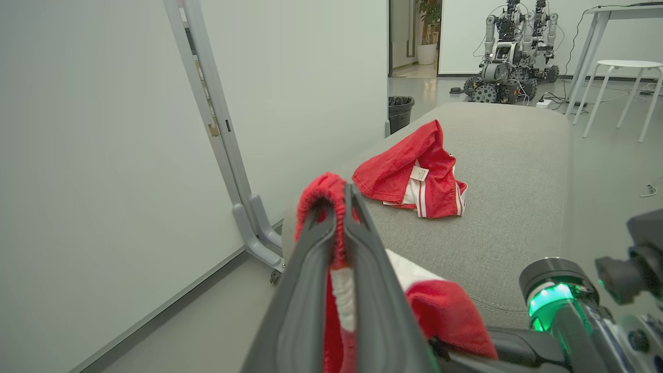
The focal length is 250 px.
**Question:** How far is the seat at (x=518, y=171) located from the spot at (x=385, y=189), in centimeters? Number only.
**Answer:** 32.8

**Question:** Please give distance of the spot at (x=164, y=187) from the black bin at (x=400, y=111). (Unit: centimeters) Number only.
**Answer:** 124.3

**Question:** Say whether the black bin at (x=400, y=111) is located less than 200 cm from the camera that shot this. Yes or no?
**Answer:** yes

